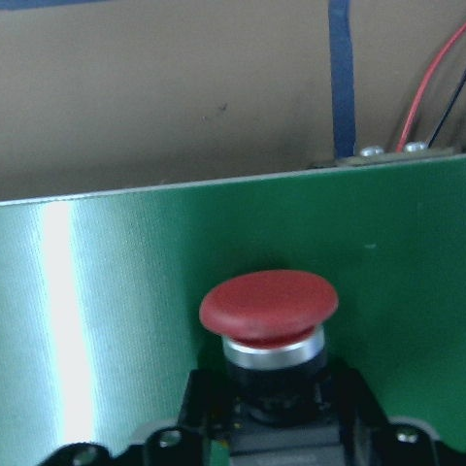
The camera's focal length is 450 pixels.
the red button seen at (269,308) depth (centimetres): 13
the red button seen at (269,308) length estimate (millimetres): 41
